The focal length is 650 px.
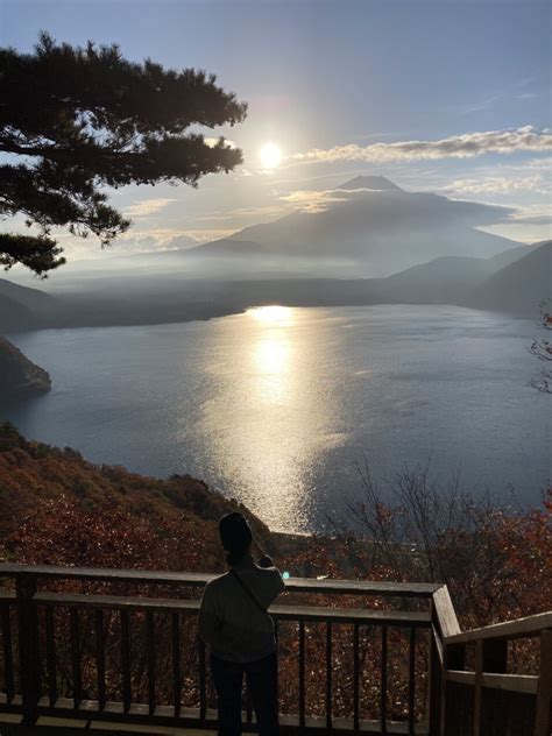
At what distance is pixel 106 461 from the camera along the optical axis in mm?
53375

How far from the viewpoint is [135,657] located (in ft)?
25.1

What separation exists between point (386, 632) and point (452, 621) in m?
0.51

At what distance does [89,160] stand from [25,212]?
5.48 feet

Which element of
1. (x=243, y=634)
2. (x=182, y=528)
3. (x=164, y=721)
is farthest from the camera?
(x=182, y=528)

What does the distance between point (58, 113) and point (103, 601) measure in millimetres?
7951

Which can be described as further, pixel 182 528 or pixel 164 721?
pixel 182 528

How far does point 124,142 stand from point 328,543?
2202 centimetres

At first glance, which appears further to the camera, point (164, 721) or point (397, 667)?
point (397, 667)

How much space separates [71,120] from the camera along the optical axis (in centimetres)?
970

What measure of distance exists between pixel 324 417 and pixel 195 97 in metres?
55.9

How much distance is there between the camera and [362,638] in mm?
9047

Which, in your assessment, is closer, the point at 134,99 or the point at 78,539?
the point at 134,99

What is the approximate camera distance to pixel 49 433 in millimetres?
63250

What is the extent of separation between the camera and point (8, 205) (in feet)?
35.4

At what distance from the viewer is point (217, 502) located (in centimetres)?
3631

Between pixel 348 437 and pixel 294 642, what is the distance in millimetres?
46226

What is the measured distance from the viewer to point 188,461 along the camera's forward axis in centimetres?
5275

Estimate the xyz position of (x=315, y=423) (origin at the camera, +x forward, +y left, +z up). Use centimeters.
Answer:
(6272, -376, -533)

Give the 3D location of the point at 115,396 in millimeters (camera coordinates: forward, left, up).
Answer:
(78000, 19191, -3419)

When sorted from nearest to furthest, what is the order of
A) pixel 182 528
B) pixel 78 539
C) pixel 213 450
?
pixel 78 539 → pixel 182 528 → pixel 213 450

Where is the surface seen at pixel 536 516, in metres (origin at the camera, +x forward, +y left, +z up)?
(21.64, -8.65, -4.94)

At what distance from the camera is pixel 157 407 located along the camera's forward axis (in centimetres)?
7181
